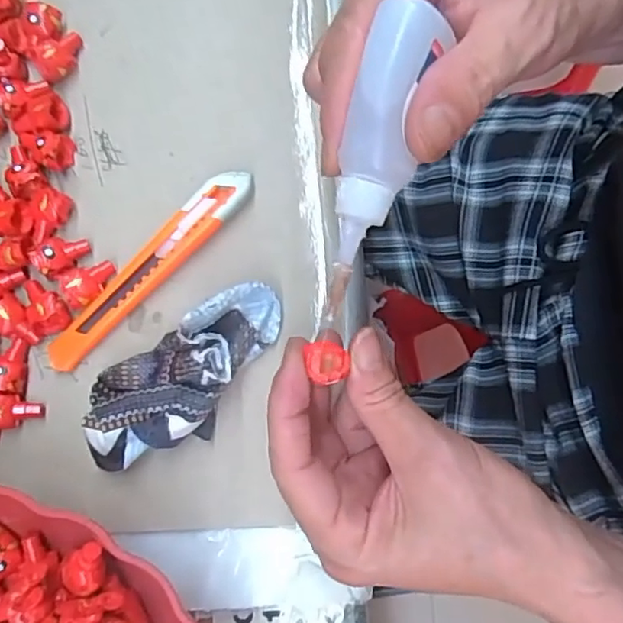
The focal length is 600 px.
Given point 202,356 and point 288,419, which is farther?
point 202,356

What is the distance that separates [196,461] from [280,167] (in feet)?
0.464

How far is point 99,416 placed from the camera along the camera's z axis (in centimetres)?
24.9

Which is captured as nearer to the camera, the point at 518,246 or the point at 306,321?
the point at 306,321

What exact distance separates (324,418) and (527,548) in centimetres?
9.0

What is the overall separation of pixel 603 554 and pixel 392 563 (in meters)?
0.079

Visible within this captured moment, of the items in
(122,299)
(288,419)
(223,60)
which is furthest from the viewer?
(223,60)

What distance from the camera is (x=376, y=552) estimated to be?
0.200m

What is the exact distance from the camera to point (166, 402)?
0.808 feet

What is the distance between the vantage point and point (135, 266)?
0.272 m

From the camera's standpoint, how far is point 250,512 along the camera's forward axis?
10.17 inches

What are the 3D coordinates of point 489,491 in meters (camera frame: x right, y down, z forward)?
(0.060, 0.061, 0.198)

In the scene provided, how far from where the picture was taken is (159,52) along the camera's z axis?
29.7cm

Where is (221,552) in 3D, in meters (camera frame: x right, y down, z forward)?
(-0.039, 0.104, 0.254)

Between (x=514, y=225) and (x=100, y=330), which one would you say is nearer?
(x=100, y=330)

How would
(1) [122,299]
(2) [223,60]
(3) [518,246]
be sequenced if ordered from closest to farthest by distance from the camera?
(1) [122,299], (2) [223,60], (3) [518,246]

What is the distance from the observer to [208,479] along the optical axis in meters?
0.263

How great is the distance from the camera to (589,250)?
376 mm

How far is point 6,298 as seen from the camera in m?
0.267

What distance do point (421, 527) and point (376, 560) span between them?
0.062ft

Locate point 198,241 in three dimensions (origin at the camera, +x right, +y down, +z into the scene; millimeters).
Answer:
(-52, -32, 273)

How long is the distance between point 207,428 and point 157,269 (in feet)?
0.246

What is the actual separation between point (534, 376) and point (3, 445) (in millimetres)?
313
